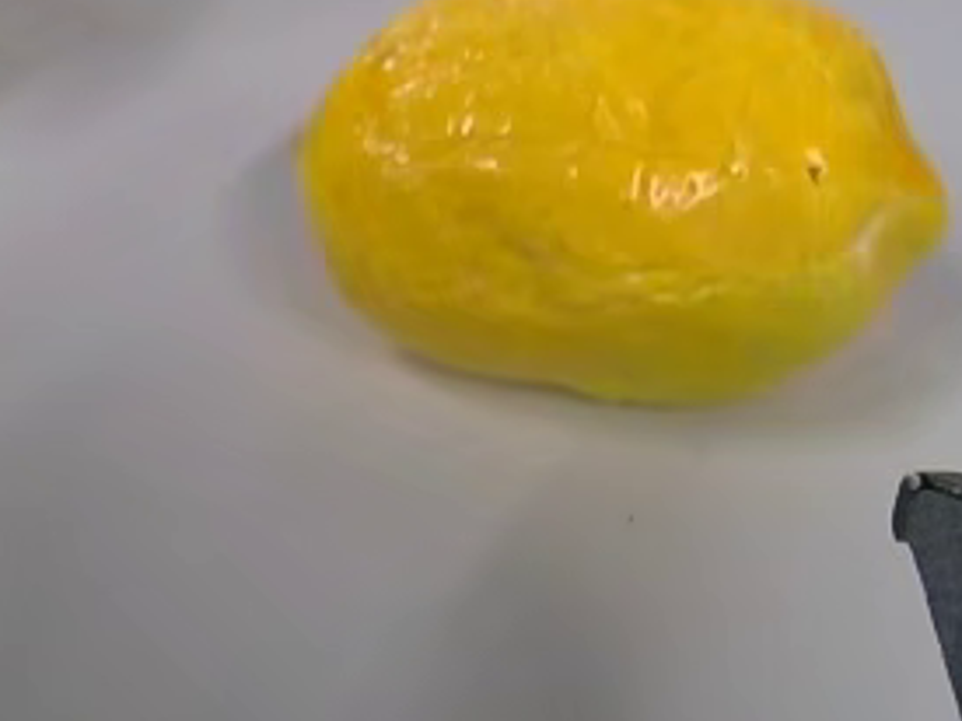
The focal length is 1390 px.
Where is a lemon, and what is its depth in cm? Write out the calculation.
Pixel: (624, 176)
Opposite edges: (302, 185), (939, 185)
Span in the image = 939 - 302 = 637 px
True span ~ 7.7 cm
Distance = focal length * true span / span in the image = 1390 * 7.7 / 637 = 16.8 cm
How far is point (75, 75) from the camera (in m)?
0.24
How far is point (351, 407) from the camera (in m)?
0.18
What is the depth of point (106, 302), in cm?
19.5
